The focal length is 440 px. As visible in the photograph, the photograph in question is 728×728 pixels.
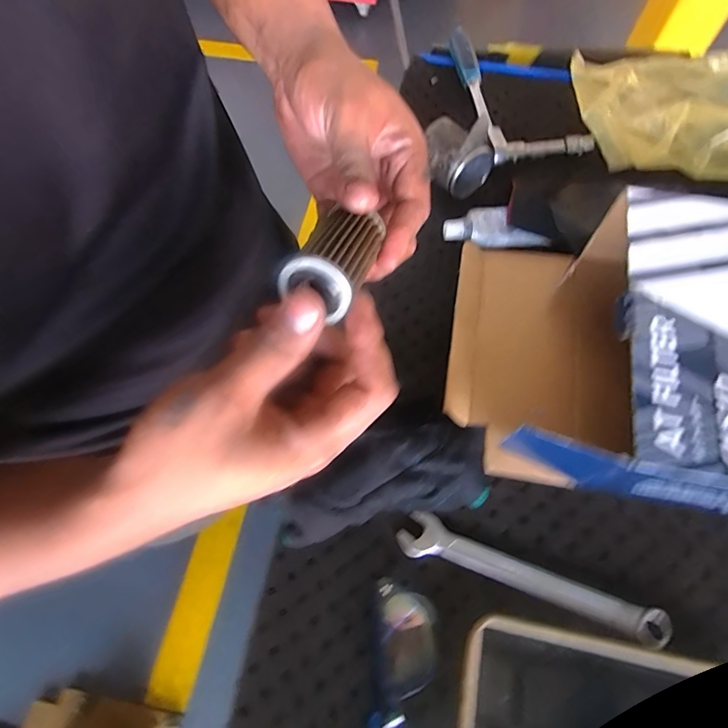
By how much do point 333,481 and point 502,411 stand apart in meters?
0.136

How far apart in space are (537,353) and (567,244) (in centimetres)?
10.4

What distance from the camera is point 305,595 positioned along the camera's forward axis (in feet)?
0.981

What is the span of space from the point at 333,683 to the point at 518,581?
135mm

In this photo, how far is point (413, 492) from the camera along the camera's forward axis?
0.291 meters

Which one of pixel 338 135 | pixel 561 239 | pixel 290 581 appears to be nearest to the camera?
pixel 338 135

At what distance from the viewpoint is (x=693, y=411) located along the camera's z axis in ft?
0.815

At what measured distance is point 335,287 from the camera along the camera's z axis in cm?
20.1

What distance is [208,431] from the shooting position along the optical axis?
7.21 inches

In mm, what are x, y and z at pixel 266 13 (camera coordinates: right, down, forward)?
(-57, -206, 257)

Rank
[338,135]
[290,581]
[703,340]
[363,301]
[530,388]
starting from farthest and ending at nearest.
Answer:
[530,388], [290,581], [703,340], [338,135], [363,301]

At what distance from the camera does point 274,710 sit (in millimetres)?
267

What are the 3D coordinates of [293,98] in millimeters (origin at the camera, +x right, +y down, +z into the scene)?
(-41, -155, 255)

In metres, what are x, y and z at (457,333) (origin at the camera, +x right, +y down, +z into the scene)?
(0.075, -0.025, 0.351)

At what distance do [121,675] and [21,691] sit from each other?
23.1 cm

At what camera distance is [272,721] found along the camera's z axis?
0.866 feet

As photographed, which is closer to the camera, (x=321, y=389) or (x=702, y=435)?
(x=321, y=389)

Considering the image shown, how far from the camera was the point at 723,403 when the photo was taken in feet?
0.823

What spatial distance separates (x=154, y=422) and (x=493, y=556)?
0.762 ft

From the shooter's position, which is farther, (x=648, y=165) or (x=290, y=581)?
(x=648, y=165)

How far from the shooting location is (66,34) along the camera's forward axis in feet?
0.553

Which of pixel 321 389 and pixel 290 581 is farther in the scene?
pixel 290 581

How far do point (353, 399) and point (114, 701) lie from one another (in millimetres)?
1427
